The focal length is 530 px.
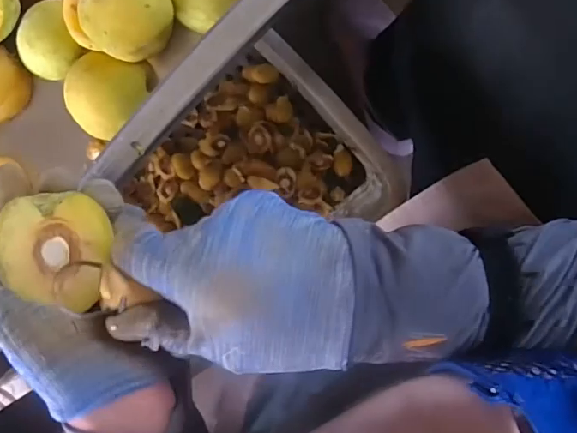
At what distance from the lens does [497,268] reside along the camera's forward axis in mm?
252

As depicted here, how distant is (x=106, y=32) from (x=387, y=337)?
0.785 ft

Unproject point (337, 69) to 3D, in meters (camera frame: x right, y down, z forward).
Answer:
(0.071, -0.200, 0.698)

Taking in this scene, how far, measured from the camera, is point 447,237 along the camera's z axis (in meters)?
0.266

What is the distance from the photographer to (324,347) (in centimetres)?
24.1

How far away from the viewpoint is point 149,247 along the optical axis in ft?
0.764

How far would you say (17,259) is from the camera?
0.247m

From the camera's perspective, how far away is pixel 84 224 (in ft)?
0.849

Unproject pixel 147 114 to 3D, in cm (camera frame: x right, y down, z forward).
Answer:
(-8.2, -6.3, 30.5)

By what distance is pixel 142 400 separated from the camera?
10.00 inches

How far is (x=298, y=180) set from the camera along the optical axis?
0.711 metres

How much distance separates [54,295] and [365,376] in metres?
0.210

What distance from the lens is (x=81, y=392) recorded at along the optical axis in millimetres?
236

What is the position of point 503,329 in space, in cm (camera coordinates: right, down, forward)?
(10.9, 5.2, 24.4)
